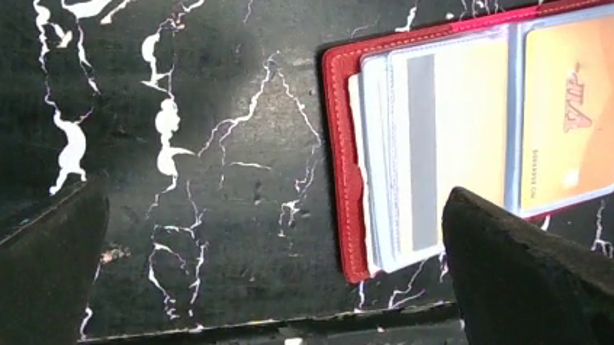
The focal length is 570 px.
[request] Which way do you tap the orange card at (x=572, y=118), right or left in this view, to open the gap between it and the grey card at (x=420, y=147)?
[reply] right
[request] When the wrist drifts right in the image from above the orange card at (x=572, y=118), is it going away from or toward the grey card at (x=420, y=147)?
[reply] away from
